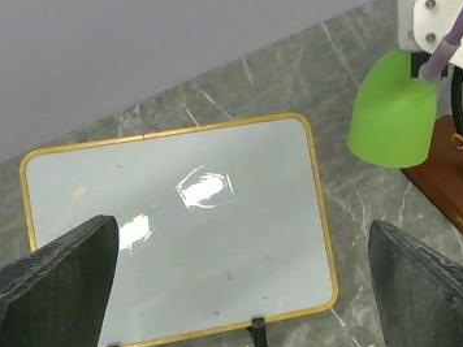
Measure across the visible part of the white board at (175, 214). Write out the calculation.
Actual span ≈ 20.7 cm
Edges: (161, 134), (196, 335)
Span in pixels = √((196 - 161)² + (335 - 134)²) = 204 px
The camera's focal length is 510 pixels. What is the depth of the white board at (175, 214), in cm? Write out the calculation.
Distance from the camera = focal length × actual span / span in pixels = 510 × 20.7 / 204 = 51.8 cm
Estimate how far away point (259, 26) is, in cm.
76.1
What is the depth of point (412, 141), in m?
0.486
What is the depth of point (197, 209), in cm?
52.2
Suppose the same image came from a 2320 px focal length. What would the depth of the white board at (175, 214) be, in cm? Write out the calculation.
Distance from the camera = focal length × actual span / span in pixels = 2320 × 20.7 / 204 = 235.4 cm
